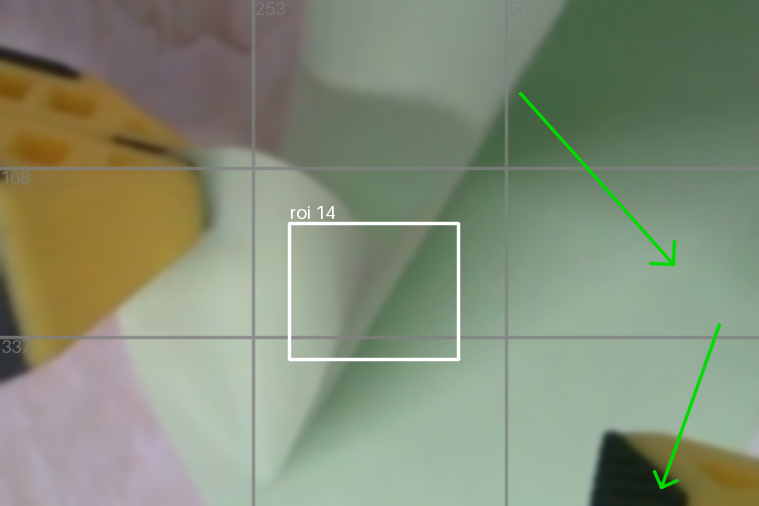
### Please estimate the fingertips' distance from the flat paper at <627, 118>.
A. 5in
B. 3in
B. 3in

